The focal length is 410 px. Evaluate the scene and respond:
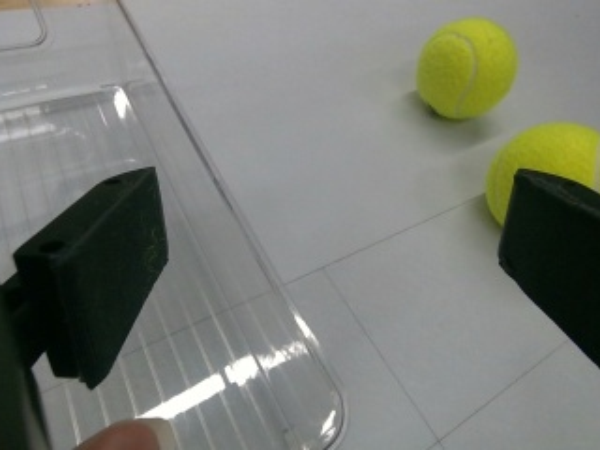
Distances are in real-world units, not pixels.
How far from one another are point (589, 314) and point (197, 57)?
1.000 ft

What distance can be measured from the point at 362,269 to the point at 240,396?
3.39 inches

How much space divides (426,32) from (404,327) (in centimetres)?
30.0

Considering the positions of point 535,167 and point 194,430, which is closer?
point 194,430

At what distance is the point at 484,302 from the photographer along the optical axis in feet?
0.68

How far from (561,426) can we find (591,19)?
0.48 meters

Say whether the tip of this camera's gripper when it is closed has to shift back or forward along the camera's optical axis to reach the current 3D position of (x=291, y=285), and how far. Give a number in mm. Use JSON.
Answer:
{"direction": "forward", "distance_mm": 92}

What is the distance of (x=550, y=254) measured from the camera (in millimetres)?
82

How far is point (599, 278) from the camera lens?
0.234 ft

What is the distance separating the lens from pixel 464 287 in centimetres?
21.1

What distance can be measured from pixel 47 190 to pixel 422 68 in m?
0.24

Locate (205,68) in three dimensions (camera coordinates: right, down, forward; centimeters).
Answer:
(-7.0, -11.6, 30.1)

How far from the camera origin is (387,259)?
21.6 cm

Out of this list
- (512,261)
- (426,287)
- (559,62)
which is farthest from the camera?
(559,62)

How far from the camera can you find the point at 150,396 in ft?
0.53

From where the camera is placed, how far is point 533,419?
0.17m

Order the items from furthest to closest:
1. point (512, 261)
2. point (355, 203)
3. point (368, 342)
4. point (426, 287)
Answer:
point (355, 203), point (426, 287), point (368, 342), point (512, 261)

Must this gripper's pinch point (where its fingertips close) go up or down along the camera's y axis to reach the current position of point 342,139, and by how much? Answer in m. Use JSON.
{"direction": "up", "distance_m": 0.052}

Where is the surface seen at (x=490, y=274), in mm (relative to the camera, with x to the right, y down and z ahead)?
(104, 27, 219)

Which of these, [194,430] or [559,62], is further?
[559,62]

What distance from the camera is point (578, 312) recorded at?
7.6cm

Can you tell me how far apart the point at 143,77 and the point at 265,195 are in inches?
5.31

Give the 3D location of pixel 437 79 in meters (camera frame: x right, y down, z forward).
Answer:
(0.092, -0.097, 0.268)

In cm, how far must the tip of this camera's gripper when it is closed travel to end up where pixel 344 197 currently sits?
13.3

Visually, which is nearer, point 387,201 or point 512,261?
point 512,261

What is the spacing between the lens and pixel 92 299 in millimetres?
70

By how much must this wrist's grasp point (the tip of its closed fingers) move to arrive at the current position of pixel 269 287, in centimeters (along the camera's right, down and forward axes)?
(-2.2, 3.5, 8.9)
